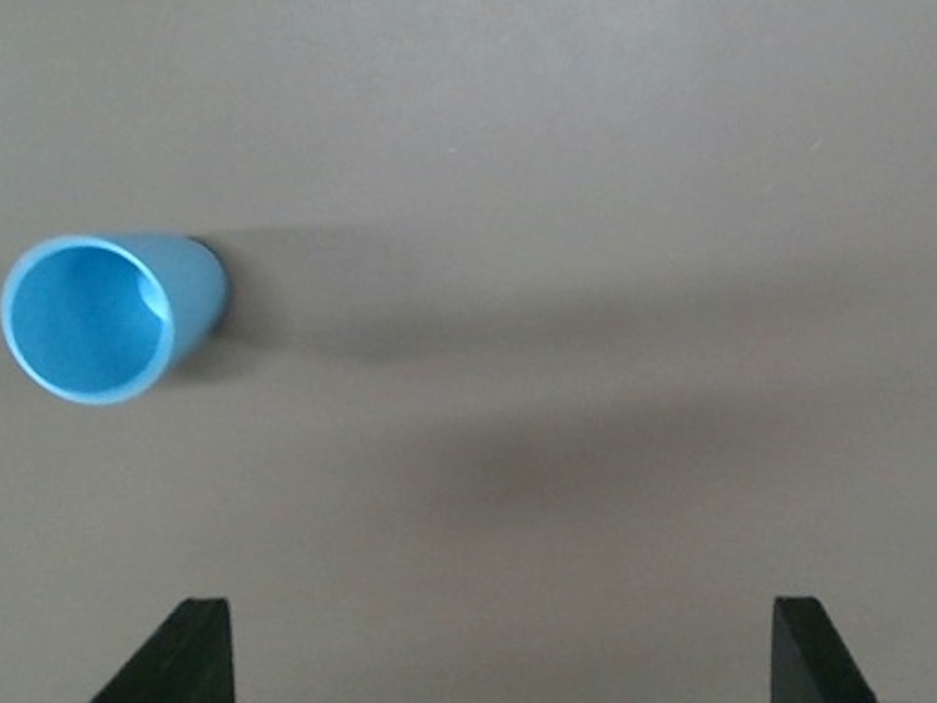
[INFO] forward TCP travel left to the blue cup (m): 0.329
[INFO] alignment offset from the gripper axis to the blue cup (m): left: 0.240 / up: 0.010
